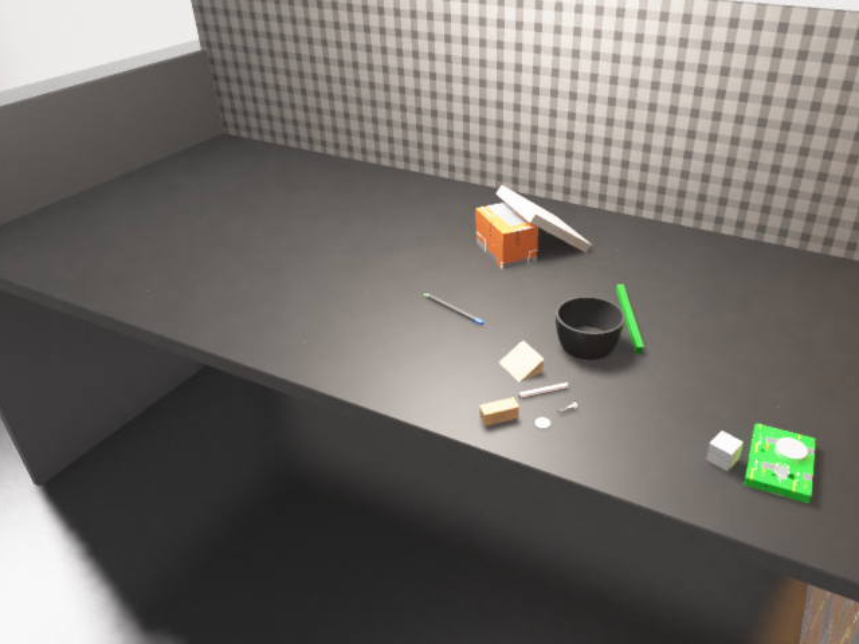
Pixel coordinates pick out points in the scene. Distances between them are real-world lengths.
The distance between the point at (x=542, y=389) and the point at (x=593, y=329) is 18 cm.
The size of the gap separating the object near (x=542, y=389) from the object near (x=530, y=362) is 3 cm.
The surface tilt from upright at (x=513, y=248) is 0°.
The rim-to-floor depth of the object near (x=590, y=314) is 5 cm.
